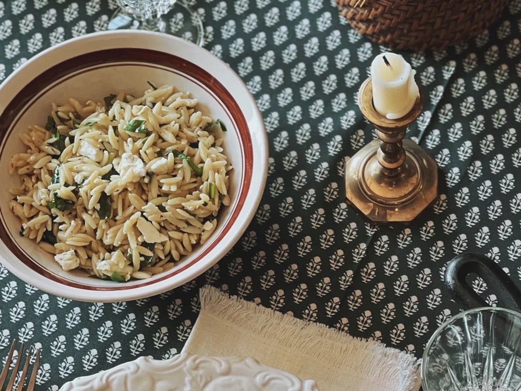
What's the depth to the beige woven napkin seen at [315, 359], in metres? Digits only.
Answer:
1.049
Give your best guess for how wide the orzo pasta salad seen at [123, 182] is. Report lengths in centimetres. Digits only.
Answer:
14.2
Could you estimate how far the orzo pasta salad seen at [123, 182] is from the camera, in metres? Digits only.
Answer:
1.031
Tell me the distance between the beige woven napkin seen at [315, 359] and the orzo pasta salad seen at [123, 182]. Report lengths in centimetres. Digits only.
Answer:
16.8
